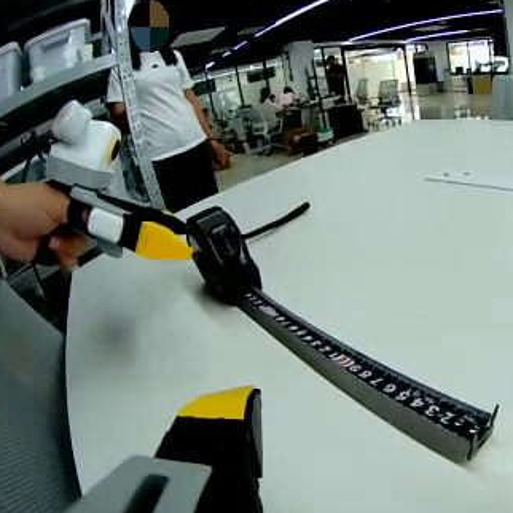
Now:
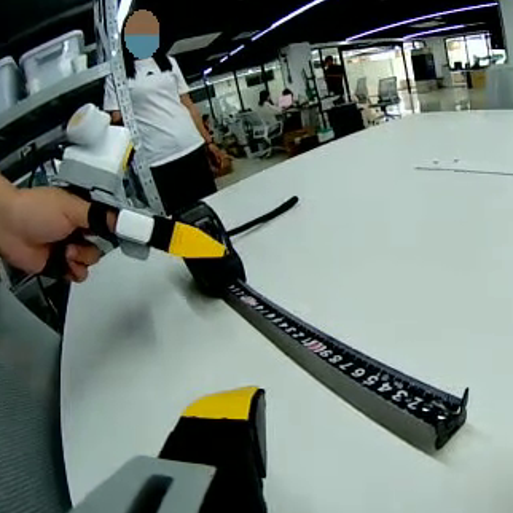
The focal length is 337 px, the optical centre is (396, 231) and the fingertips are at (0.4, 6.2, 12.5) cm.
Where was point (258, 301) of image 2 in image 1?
[278, 312]
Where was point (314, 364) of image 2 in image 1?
[344, 378]
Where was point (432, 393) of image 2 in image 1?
[462, 408]
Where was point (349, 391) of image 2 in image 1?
[382, 406]
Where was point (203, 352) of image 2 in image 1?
[216, 359]
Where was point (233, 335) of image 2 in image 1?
[251, 344]
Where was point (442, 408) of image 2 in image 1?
[472, 422]
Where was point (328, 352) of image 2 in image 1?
[357, 367]
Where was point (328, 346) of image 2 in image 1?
[357, 361]
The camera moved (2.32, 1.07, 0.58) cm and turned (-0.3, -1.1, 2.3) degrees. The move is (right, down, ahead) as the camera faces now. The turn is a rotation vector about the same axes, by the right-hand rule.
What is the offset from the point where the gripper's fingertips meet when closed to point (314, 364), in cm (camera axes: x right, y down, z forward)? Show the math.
Match in image 1: (344, 378)
Lens distortion: noticeable, but triangulation still works here
With the camera's turn undone = (344, 378) rotated by (0.3, 1.1, -2.3) degrees = (357, 377)
Disparity in x = 357 - 314 = 43 px
Pixels from centre = 357 - 396 = -39 px
Depth = (focal length * move right - pixels from centre * move ahead) / disparity = (337 * 2.32 - (-39) * 0.58) / 43 = (781.84 - (-22.62)) / 43 = 804.46 / 43 = 18.7 cm
Right of the camera ≈ -4.9 cm
Down from the camera ≈ 7.9 cm
Offset = (right, down, depth) - fingertips = (-4.9, 7.9, 18.7) - (0.4, 6.2, 12.5) = (-5.3, 1.7, 6.2) cm
Would closing now pinch that exact spot? no
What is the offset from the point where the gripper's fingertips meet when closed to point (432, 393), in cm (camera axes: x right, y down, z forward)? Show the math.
Match in image 1: (462, 408)
Lens distortion: too large to triangulate
Depth ≈ 14.8 cm
Right of the camera ≈ 1.8 cm
Down from the camera ≈ 7.7 cm
Offset = (right, down, depth) - fingertips = (1.8, 7.7, 14.8) - (0.4, 6.2, 12.5) = (1.4, 1.5, 2.3) cm
Would closing now pinch that exact spot? no
